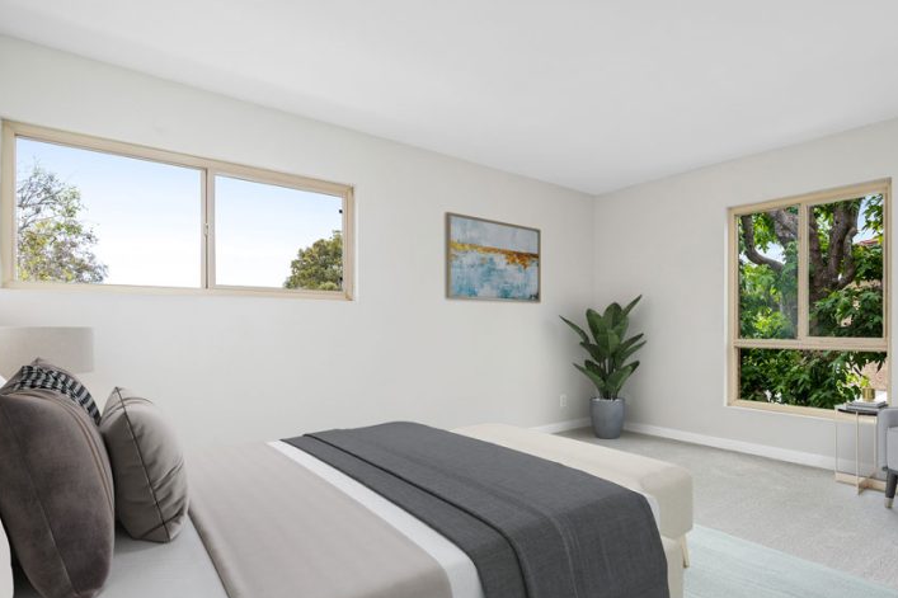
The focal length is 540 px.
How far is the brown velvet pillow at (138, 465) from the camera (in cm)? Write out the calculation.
Endpoints: (132, 392), (160, 544)
Real size ≈ 38.0 cm
Size in the image = √((160 - 132)² + (544 - 392)²) = 155 px
Depth = focal length · real size / size in the image = 540 · 38.0 / 155 = 132.4 cm
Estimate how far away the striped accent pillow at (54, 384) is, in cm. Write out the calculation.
Endpoints: (6, 381), (101, 418)
Real size ≈ 28.4 cm
Size in the image = √((101 - 6)² + (418 - 381)²) = 102 px
Depth = focal length · real size / size in the image = 540 · 28.4 / 102 = 150.4 cm
